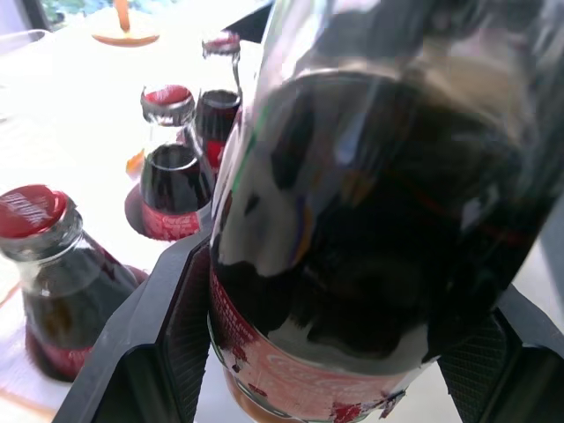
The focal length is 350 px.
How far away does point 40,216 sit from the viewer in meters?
0.132

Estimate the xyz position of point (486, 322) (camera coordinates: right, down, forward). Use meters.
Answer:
(0.039, 0.021, 0.065)

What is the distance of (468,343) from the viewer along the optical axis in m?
0.069

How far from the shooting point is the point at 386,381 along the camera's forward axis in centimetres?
6.5

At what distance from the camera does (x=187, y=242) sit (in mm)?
79

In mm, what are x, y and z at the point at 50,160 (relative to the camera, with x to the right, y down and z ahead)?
(-271, -62, 402)

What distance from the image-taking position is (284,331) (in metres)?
0.061

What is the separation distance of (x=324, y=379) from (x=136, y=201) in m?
0.214

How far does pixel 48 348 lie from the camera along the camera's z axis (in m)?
0.173

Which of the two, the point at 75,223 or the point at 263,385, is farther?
the point at 75,223

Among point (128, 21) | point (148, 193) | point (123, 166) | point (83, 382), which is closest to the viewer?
point (83, 382)

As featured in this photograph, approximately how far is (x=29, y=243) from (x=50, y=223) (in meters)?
0.011

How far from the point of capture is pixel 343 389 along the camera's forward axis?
0.065 metres

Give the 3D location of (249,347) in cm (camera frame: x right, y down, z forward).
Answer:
(-0.6, 2.6, 6.7)

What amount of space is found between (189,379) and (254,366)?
1.3 centimetres

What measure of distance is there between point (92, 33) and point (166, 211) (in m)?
0.558

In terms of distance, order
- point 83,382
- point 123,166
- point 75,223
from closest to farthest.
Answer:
point 83,382 < point 75,223 < point 123,166

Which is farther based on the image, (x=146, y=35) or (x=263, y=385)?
(x=146, y=35)

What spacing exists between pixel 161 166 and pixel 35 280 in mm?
94

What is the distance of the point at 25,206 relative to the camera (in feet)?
0.428

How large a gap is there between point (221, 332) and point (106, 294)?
126 millimetres

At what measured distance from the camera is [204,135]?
0.924 feet

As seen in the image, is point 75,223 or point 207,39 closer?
point 75,223
